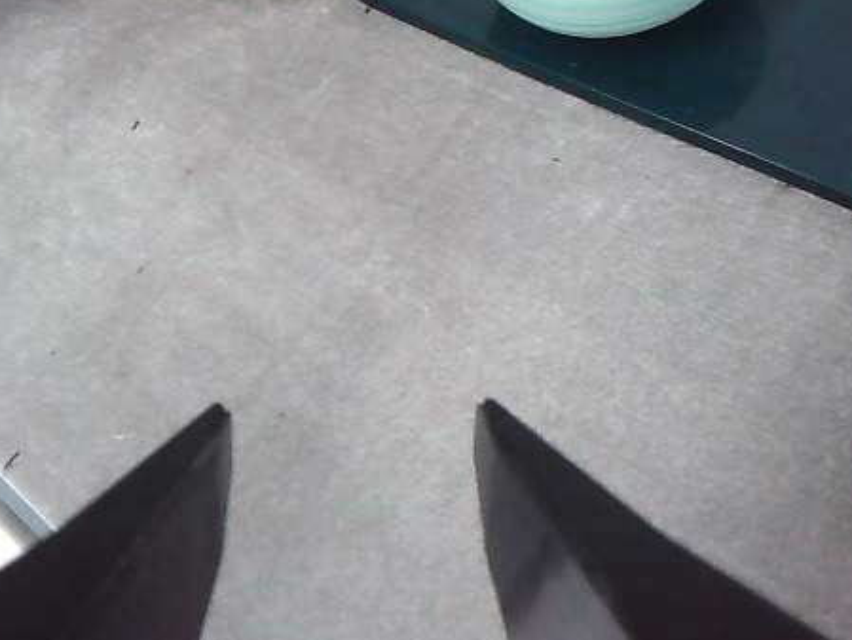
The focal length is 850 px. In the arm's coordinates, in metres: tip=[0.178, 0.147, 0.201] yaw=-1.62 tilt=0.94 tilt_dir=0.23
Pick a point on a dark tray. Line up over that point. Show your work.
Dark tray: at (803, 75)
Going straight down, the gripper lands at: (545, 587)
Error right in the picture ≈ 0.112 m
Error up in the picture ≈ 0.168 m
Picture right, in the arm's axes = (cos(yaw), sin(yaw)) = (cos(-1.62), sin(-1.62)) = (-0.049, -0.999)
Picture up, in the arm's axes = (-sin(yaw), cos(yaw)) = (0.999, -0.049)
Move = error right × picture right + error up × picture up = 0.112 × (-0.049, -0.999) + 0.168 × (0.999, -0.049) = (0.162, -0.120) m
Goal = tip + move = (0.178, 0.147) + (0.162, -0.120) = (0.340, 0.027) m
Distance to move = √(0.162² + (-0.120)²) = 0.202 m
Lined up to begin with (within 0.02 m)? 0.202 ≥ 0.02, so no
